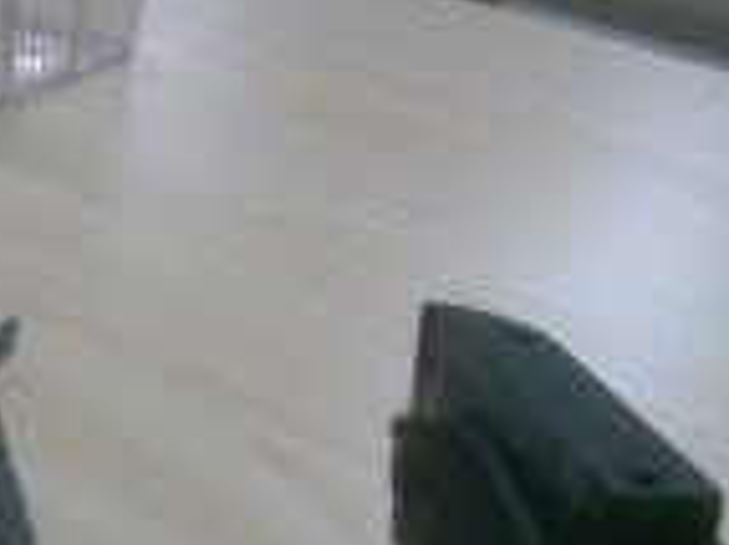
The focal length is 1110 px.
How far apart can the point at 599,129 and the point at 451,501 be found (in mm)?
336

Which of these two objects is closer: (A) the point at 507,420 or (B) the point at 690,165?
(A) the point at 507,420

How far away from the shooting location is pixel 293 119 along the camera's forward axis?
374mm

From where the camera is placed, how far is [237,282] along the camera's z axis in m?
0.28

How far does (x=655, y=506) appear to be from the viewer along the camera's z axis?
0.08 m

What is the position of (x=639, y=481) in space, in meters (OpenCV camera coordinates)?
(0.018, 0.014, 0.079)

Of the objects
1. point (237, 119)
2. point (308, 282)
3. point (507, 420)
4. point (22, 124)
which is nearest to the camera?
point (507, 420)

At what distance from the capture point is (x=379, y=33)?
0.46 metres

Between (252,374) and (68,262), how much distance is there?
2.32 inches

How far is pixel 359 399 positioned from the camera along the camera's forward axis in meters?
0.25

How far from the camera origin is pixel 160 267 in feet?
0.91

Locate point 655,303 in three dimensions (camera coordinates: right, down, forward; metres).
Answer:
(0.073, 0.008, 0.317)

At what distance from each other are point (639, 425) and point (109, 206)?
0.23 m

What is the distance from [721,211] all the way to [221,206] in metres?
0.16

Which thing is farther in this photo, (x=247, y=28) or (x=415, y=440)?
(x=247, y=28)

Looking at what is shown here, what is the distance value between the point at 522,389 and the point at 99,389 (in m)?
0.16

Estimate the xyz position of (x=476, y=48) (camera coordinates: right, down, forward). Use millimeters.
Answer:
(42, -89, 469)

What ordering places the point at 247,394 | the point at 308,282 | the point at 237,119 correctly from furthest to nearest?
the point at 237,119 → the point at 308,282 → the point at 247,394

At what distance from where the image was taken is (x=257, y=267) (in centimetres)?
28.8

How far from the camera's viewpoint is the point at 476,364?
9.5 cm

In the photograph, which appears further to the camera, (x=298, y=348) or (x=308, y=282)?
(x=308, y=282)

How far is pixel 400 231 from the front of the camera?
0.32m
